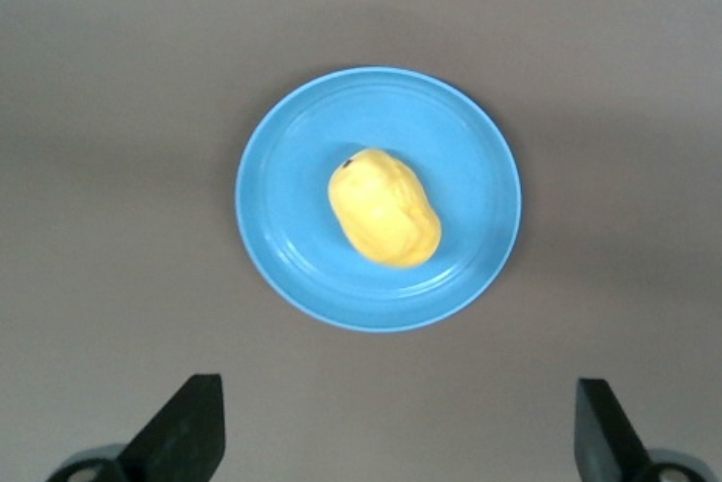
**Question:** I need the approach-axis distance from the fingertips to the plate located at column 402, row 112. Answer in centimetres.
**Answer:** 26.2 centimetres.

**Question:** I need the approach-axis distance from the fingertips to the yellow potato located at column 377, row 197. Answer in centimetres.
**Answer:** 22.4 centimetres.

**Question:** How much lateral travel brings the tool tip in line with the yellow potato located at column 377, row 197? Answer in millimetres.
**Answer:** Left: 31 millimetres.

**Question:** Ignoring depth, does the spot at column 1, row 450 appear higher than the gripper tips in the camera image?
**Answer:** No.

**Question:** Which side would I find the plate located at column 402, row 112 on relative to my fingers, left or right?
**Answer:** Left.

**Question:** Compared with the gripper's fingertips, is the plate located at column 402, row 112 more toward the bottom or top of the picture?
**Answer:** Top.

